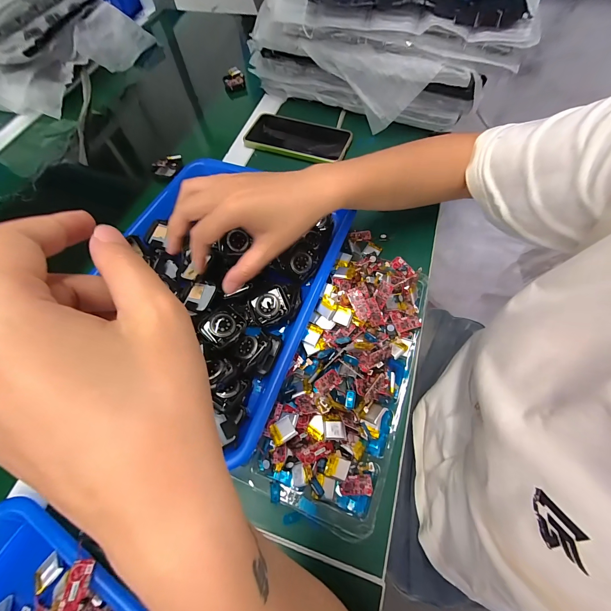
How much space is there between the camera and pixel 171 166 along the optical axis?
1.479 ft

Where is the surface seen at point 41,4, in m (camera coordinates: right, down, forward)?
(-0.495, -0.565, 0.546)

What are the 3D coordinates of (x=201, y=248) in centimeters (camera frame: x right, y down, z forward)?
(-8.9, -4.9, 25.1)

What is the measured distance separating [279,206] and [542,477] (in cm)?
26.2

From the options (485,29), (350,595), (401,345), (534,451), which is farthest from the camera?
(485,29)

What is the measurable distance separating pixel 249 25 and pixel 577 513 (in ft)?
3.150

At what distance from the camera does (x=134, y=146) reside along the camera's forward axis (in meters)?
1.519

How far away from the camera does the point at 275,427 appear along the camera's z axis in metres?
0.250

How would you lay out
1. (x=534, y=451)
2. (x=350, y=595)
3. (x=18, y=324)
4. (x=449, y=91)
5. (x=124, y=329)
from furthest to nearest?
(x=449, y=91) > (x=350, y=595) > (x=534, y=451) > (x=124, y=329) > (x=18, y=324)

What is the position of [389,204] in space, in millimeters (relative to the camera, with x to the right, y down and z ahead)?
(92, -111, 319)

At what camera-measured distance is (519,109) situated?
1.044 m

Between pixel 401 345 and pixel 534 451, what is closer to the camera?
pixel 534 451

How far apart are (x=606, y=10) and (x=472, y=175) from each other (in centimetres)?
97.2

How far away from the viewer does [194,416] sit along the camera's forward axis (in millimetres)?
95

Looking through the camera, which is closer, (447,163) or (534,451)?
(534,451)

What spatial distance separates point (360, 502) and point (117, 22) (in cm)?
91.9

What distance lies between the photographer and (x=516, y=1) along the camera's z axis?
1.092 ft

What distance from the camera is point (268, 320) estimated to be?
0.964 feet

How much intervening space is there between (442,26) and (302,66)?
0.637 feet

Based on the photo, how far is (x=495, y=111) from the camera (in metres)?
1.060

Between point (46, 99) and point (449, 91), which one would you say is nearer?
point (449, 91)

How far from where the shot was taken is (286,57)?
0.439 m

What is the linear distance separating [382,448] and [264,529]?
0.121 m
